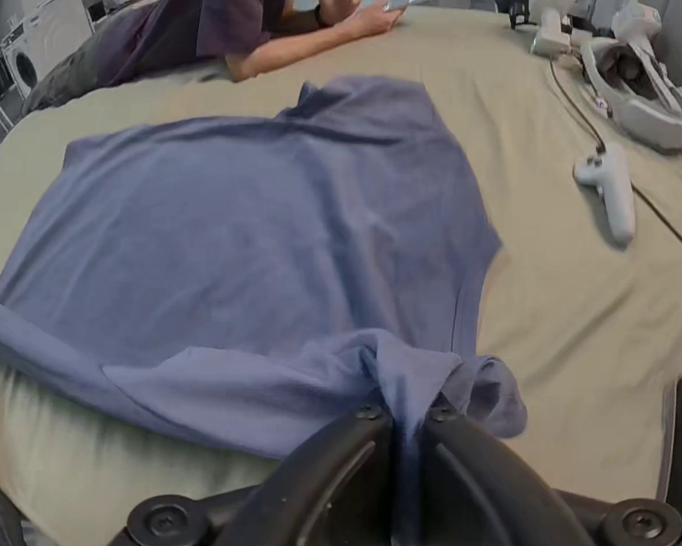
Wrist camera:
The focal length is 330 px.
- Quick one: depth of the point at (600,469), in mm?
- Its depth is about 166mm.
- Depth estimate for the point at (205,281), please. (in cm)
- The depth is 29.1cm.
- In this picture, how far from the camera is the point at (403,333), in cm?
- About 24.5cm from the camera.
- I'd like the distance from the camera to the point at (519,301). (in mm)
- 245mm.
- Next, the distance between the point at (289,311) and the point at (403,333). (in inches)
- Looks like 3.7in.
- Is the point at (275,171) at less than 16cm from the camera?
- no
